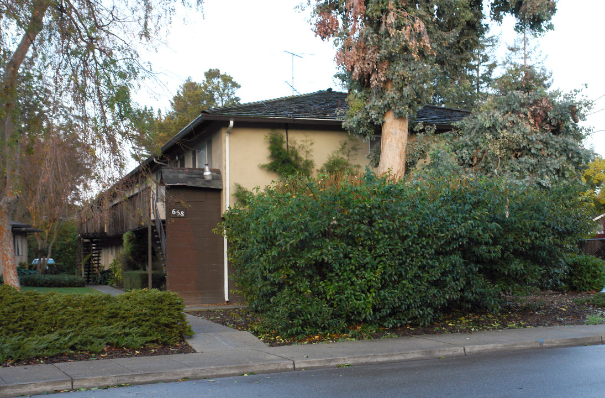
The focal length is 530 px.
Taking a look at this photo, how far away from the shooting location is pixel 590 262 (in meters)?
17.4

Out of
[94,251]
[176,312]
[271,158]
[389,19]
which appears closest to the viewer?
[176,312]

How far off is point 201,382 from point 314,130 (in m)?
11.9

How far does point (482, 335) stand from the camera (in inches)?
407

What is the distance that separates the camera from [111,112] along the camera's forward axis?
10250 mm

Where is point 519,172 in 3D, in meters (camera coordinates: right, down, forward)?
(6.53, -0.81, 15.98)

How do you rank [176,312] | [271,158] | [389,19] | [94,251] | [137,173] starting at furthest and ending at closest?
[94,251], [271,158], [389,19], [137,173], [176,312]

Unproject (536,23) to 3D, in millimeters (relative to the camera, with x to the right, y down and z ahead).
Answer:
(7176, -5386, 16312)

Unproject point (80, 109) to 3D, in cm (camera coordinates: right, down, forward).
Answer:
(-430, -173, 1028)

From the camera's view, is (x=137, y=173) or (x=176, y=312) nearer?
(x=176, y=312)

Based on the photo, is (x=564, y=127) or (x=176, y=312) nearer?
(x=176, y=312)

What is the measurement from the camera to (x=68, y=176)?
1152cm

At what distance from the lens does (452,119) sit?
66.4ft

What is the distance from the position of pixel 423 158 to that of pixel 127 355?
474 inches

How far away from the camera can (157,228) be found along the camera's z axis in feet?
64.1

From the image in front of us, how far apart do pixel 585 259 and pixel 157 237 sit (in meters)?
15.5

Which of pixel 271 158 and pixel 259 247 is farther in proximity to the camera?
pixel 271 158

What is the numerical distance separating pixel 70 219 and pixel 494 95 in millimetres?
21741

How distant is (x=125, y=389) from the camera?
687 cm

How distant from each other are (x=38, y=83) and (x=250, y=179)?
8.17 m

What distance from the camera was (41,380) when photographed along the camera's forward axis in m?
6.85

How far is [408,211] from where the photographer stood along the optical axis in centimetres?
1048

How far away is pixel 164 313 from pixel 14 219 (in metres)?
28.3
